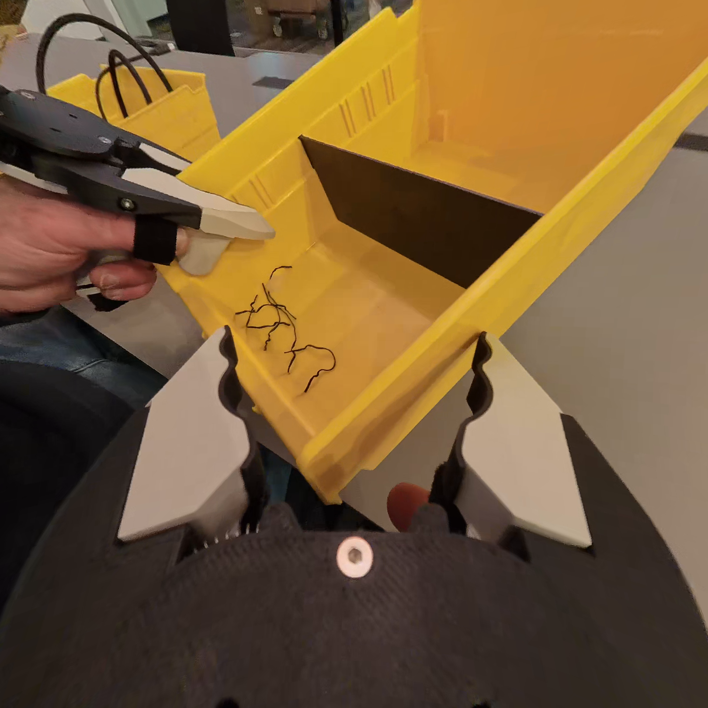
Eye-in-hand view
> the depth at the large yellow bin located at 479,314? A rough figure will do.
Looking through the camera, the large yellow bin located at 479,314 is about 12 cm away.
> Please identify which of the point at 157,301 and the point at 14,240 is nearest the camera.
When the point at 157,301 and the point at 14,240 are compared by distance to the camera, the closer is the point at 14,240.
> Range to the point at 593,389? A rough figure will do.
Along the camera's viewing axis, the point at 593,389 is 23 cm out.
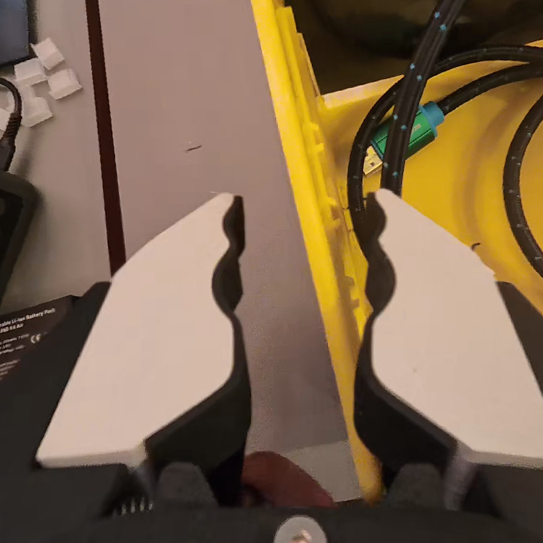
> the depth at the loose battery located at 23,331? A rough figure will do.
Looking through the camera, the loose battery located at 23,331 is about 23 cm away.
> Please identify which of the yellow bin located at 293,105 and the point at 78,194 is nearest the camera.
When the yellow bin located at 293,105 and the point at 78,194 are compared by distance to the camera, the closer is the yellow bin located at 293,105.
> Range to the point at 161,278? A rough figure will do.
Along the camera's viewing axis, the point at 161,278 is 10 cm out.
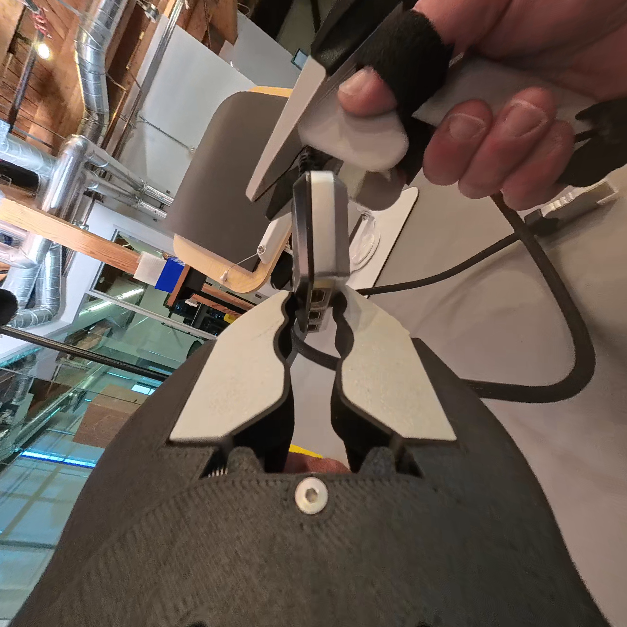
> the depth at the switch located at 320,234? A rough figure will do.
Looking through the camera, the switch located at 320,234 is about 9 cm away.
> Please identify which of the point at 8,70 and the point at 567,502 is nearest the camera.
When the point at 8,70 and the point at 567,502 are compared by distance to the camera, the closer is the point at 567,502.
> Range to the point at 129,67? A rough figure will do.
Along the camera's viewing axis, the point at 129,67 is 318 cm out.
